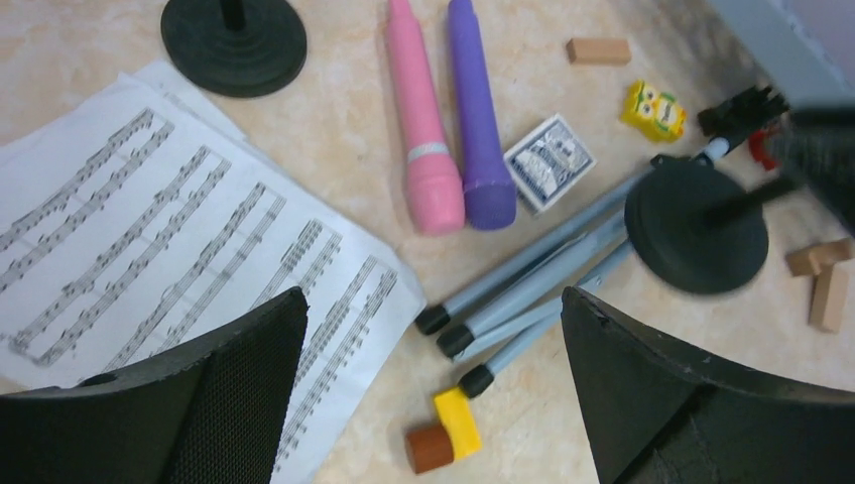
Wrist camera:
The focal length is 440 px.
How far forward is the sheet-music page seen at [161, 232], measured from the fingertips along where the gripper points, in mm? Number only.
130
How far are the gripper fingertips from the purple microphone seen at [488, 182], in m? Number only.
0.224
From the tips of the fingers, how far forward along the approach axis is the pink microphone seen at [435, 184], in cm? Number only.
17.7
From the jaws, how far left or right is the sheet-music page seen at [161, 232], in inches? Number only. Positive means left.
8.0
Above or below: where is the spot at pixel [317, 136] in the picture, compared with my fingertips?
above
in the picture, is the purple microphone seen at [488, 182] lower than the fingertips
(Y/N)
N
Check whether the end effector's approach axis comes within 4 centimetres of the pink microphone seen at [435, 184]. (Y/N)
N
